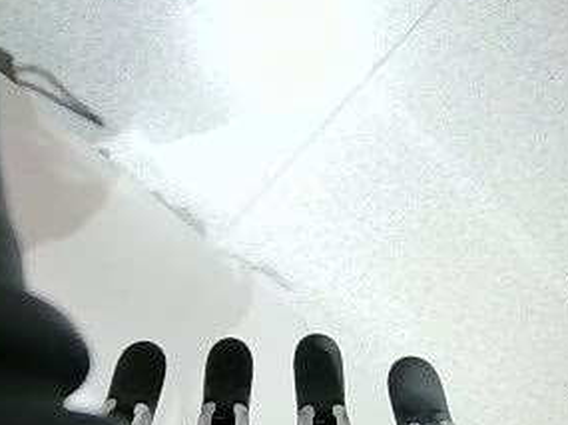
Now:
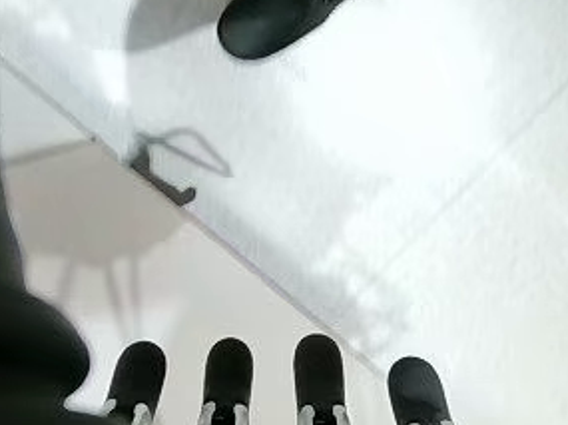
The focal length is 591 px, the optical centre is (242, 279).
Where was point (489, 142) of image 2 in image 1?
[357, 68]
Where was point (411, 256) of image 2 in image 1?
[289, 176]
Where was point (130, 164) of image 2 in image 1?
[9, 80]
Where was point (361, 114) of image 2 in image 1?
[241, 37]
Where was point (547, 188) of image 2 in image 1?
[407, 113]
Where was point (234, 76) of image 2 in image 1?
out of view
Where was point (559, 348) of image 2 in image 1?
[415, 259]
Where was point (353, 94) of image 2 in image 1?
[233, 16]
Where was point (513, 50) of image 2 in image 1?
out of view
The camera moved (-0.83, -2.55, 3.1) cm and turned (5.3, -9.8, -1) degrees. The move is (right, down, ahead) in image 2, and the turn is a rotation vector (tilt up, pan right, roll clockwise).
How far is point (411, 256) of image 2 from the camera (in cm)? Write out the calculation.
In image 1: (289, 176)
Lens distortion: small
Without the rotation = (289, 176) rotated by (-5.3, 9.8, 1) degrees = (393, 231)
Shift in y = 231 − 256 = -25 px
Pixels from centre = 231 − 279 = -48 px
Depth = (focal length × move down − pixels from centre × move ahead) ÷ shift = (591 × (-2.55) − (-48) × 3.1) ÷ (-25) = (-1507.05 − (-148.8)) ÷ (-25) = -1358.25 ÷ (-25) = 54.3 cm
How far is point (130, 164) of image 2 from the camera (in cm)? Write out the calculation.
In image 1: (9, 80)
Lens distortion: small
Without the rotation = (9, 80) rotated by (-5.3, 9.8, 1) degrees = (127, 144)
Shift in y = 144 − 164 = -20 px
Pixels from centre = 144 − 279 = -135 px
Depth = (focal length × move down − pixels from centre × move ahead) ÷ shift = (591 × (-2.55) − (-135) × 3.1) ÷ (-20) = (-1507.05 − (-418.5)) ÷ (-20) = -1088.55 ÷ (-20) = 54.4 cm
